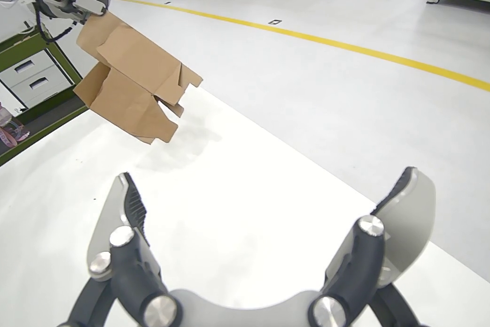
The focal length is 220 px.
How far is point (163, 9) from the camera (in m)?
3.355
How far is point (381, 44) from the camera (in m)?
1.765
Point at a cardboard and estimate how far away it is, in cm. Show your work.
Pixel: (134, 75)
Edge pixels: (103, 116), (154, 43)
Span in the image = sqrt((154 - 103)^2 + (116 - 43)^2) = 89 px
True span ≈ 15.3 cm
Depth = focal length * true span / span in the image = 220 * 15.3 / 89 = 37.8 cm
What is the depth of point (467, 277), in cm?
23.6
